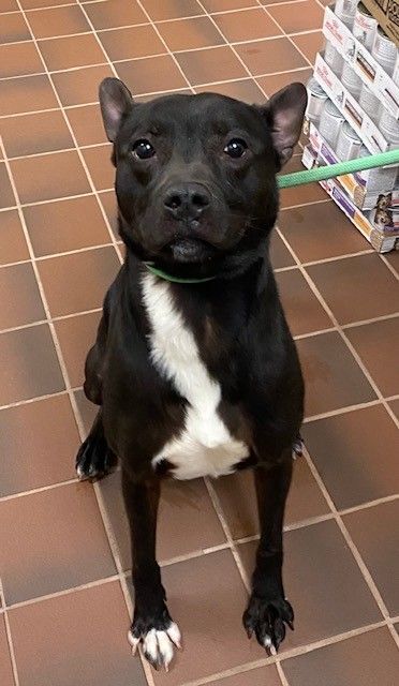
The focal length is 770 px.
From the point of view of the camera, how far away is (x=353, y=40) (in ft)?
7.47

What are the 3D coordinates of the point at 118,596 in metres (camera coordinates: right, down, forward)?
(-0.17, 0.54, 1.64)

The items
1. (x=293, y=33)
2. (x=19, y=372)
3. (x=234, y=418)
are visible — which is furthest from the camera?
(x=293, y=33)

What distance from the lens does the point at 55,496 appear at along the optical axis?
5.94ft

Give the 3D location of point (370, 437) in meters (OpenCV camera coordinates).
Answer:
(0.42, 0.24, 1.91)

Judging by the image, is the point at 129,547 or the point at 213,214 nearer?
the point at 213,214

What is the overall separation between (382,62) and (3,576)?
1.67 metres

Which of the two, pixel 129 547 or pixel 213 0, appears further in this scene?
pixel 213 0

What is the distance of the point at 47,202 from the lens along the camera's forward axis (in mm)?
2529

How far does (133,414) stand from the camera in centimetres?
132

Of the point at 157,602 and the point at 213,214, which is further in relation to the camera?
the point at 157,602

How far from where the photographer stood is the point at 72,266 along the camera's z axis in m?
2.33

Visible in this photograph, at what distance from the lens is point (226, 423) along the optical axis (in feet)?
4.27

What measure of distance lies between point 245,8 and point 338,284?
171 centimetres

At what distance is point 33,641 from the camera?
1.58 metres

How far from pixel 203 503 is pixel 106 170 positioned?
1.30 m

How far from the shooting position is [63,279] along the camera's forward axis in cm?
230

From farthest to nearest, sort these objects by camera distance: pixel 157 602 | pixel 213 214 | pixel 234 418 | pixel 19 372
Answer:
pixel 19 372 → pixel 157 602 → pixel 234 418 → pixel 213 214

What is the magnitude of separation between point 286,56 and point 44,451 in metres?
2.00

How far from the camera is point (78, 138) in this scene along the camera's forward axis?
274cm

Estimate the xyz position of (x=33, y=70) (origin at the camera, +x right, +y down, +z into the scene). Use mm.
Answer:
(-656, -1081, 3059)

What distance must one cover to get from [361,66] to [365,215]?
0.44 m

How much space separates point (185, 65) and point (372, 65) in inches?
41.8
